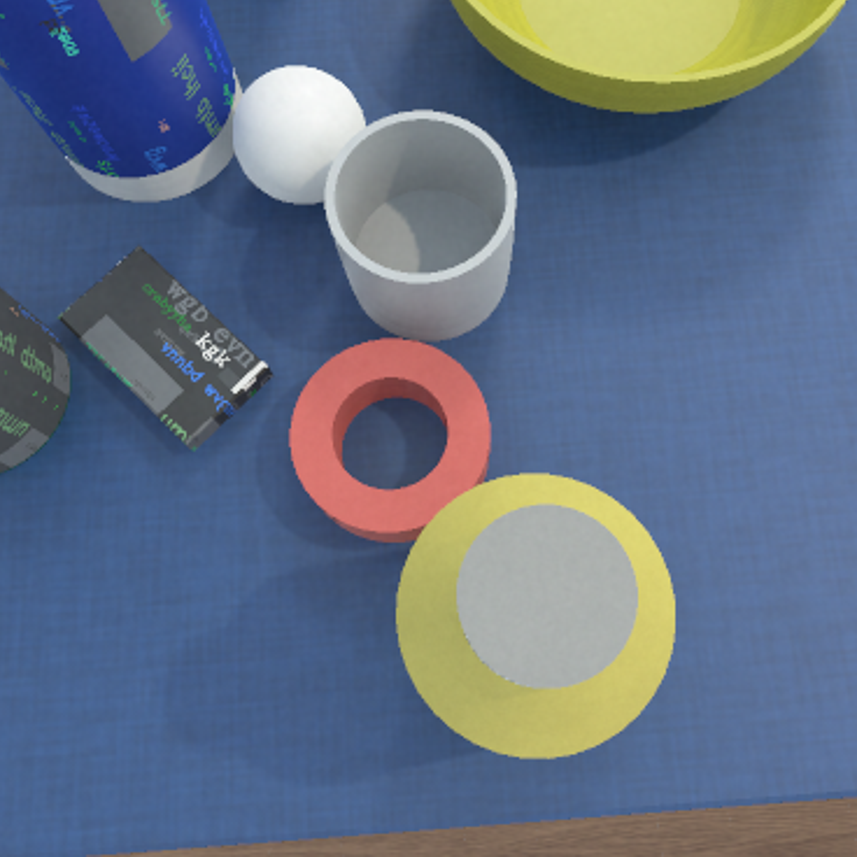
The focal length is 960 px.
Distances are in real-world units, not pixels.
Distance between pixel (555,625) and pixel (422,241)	16.3 cm
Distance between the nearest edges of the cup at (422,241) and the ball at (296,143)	0.6 cm
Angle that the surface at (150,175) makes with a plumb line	1 degree
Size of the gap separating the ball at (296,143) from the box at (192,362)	3.7 cm
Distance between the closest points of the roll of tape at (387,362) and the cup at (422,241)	0.6 cm
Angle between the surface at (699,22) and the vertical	90 degrees
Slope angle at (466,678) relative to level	56 degrees
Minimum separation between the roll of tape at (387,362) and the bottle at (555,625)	0.8 cm
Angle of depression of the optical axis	75 degrees
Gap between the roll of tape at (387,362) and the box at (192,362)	1.6 cm
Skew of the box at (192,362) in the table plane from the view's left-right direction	44 degrees
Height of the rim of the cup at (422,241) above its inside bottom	3.7 cm
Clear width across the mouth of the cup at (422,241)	4.6 cm
